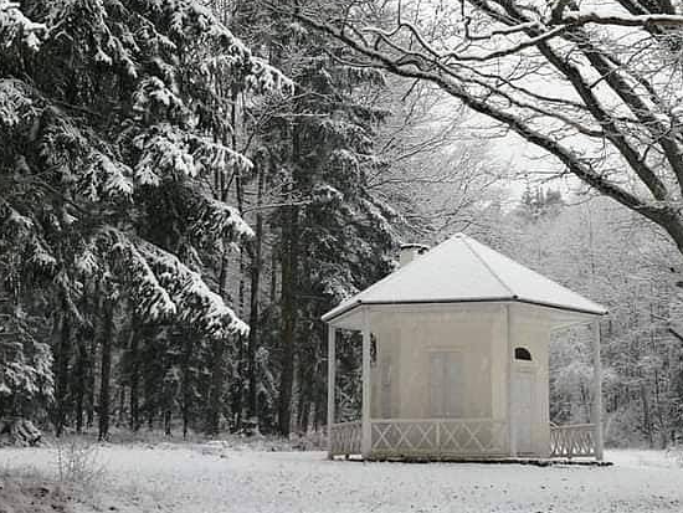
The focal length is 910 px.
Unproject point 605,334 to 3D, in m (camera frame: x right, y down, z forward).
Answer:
(13.08, 3.88, 44.83)

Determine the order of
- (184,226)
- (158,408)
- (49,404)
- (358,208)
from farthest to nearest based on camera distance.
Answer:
(158,408) → (358,208) → (49,404) → (184,226)

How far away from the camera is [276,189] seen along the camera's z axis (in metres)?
30.0

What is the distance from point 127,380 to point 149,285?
29.9 m

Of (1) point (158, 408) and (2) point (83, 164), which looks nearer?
(2) point (83, 164)

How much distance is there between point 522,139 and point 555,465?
29.9ft

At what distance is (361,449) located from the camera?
2123 cm

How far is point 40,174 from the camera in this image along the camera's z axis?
33.3 ft

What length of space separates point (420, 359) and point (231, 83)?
37.3ft

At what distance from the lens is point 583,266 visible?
44.6 metres

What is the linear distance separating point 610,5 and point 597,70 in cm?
88

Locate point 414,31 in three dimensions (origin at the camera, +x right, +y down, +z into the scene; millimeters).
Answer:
(869, -2685, 10915)

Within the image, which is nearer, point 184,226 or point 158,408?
point 184,226

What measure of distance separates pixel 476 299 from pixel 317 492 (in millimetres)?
7558

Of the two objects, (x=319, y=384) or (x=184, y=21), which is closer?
(x=184, y=21)

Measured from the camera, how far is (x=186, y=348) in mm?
34550

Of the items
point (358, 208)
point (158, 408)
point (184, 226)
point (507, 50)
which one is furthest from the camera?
point (158, 408)

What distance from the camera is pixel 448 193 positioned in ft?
114

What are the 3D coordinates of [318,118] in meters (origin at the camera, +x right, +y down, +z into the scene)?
(-0.74, -4.47, 29.72)

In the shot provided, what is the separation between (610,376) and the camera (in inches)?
1621

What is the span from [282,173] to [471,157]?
7.99 meters

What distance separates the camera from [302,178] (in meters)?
30.8

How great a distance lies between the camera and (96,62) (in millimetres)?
10406
